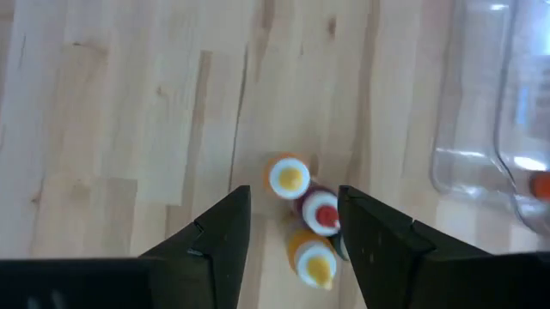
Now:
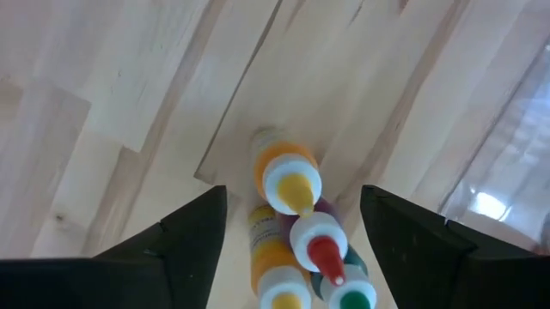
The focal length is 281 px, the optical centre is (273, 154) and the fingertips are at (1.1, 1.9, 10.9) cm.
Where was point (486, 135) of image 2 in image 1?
[438, 115]
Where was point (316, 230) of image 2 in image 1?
[317, 202]
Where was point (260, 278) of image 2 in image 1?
[294, 254]
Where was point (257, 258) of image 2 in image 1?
[290, 244]
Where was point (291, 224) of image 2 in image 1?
[301, 206]
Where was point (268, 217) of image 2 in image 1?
[291, 218]
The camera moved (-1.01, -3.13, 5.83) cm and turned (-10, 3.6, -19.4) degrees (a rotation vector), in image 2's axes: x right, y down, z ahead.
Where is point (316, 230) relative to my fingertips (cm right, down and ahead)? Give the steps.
Match in image 1: (317, 202)
Lens distortion: small
Without the rotation = (317, 202) rotated by (10, -3.6, 19.4) degrees = (289, 162)
Parallax in y = 162 - 230 = -68 px
Pixels from centre = 162 - 154 = 8 px
Depth = (focal length * move down - pixels from centre * move ahead) / parallax = (281 * (-3.13) - 8 * 5.83) / (-68) = (-879.53 - 46.64) / (-68) = -926.17 / (-68) = 13.6 cm
Right of the camera = (x - centre x) * depth / focal length = (316 - 273) * 13.6 / 281 = 2.1 cm
Down from the camera = (y - centre y) * depth / focal length = (230 - 154) * 13.6 / 281 = 3.7 cm
Offset = (right, down, depth) - fingertips = (2.1, 3.7, 13.6) - (1.1, 1.9, 10.9) = (1.0, 1.8, 2.7) cm
Is that point where the fingertips would close? no
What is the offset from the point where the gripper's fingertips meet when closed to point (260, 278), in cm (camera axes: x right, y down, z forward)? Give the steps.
Match in image 1: (294, 254)
Lens distortion: small
Without the rotation = (294, 254) rotated by (10, -3.6, 19.4) degrees = (251, 201)
Parallax in y = 201 - 278 = -77 px
Pixels from centre = 201 - 154 = 47 px
Depth = (focal length * move down - pixels from centre * move ahead) / parallax = (281 * (-3.13) - 47 * 5.83) / (-77) = (-879.53 - 274.01) / (-77) = -1153.54 / (-77) = 15.0 cm
Right of the camera = (x - centre x) * depth / focal length = (260 - 273) * 15.0 / 281 = -0.7 cm
Down from the camera = (y - centre y) * depth / focal length = (278 - 154) * 15.0 / 281 = 6.6 cm
Offset = (right, down, depth) - fingertips = (-0.7, 6.6, 15.0) - (1.1, 1.9, 10.9) = (-1.8, 4.7, 4.1) cm
Is that point where the fingertips would close? no
